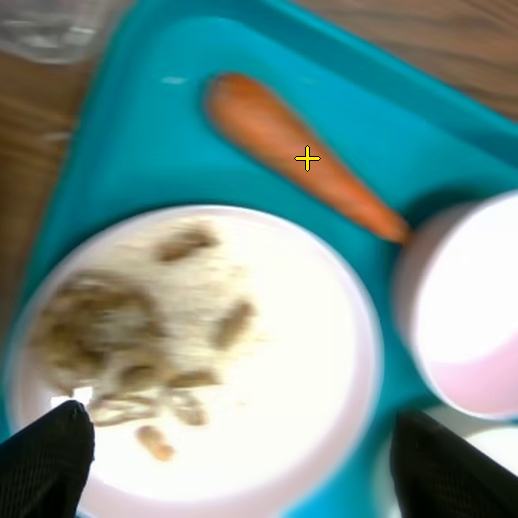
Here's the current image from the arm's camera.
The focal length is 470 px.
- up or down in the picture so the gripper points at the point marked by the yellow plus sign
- up
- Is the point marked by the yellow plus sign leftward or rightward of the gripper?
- right
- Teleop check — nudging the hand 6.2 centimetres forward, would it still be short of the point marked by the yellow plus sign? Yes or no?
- yes
